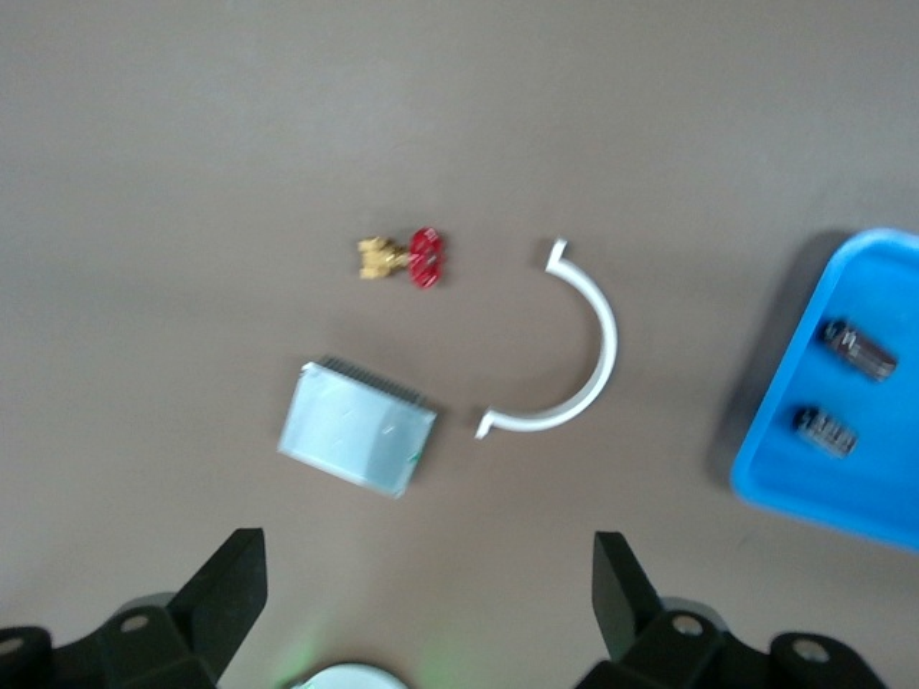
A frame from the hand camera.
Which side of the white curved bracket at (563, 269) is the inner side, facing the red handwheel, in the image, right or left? left
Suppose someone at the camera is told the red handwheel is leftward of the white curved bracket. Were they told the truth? yes
